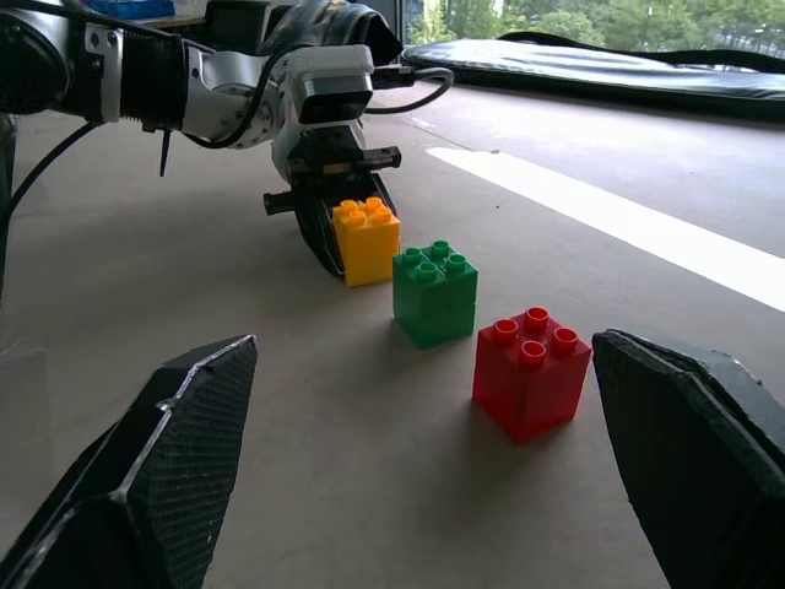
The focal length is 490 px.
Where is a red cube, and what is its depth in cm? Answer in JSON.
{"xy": [530, 372], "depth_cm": 17.1}
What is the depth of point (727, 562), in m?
0.061
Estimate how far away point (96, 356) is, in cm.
23.7
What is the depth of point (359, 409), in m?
0.202
